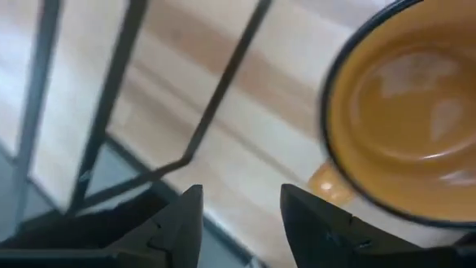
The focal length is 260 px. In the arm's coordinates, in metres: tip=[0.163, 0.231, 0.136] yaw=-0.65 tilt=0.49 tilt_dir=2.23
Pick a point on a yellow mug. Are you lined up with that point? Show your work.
Yellow mug: pixel (399, 93)
Going straight down, the gripper lands at: (304, 133)
Gap right in the picture ~ 0.067 m
Gap up in the picture ~ 0.037 m
Picture right, in the arm's axes = (cos(yaw), sin(yaw)) = (cos(-0.65), sin(-0.65)) = (0.796, -0.605)
Picture up, in the arm's axes = (-sin(yaw), cos(yaw)) = (0.605, 0.796)
Move = gap right * picture right + gap up * picture up = 0.067 * (0.796, -0.605) + 0.037 * (0.605, 0.796) = (0.076, -0.011) m
Target = tip + move = (0.163, 0.231) + (0.076, -0.011) = (0.239, 0.220) m
Length of the move = sqrt(0.076**2 + (-0.011)**2) = 0.077 m
Lined up (within 0.02 m)? 0.077 >= 0.02, so no
